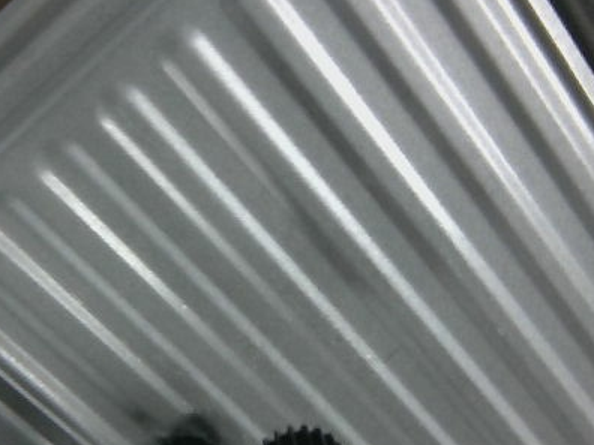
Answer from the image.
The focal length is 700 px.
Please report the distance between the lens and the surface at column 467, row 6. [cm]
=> 18cm.
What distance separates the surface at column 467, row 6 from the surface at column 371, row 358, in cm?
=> 10cm.
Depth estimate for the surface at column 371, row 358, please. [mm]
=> 202mm.
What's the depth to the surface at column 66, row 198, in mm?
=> 172mm.
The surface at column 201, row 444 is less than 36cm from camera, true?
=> Yes.
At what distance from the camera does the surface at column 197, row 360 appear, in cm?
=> 19cm.
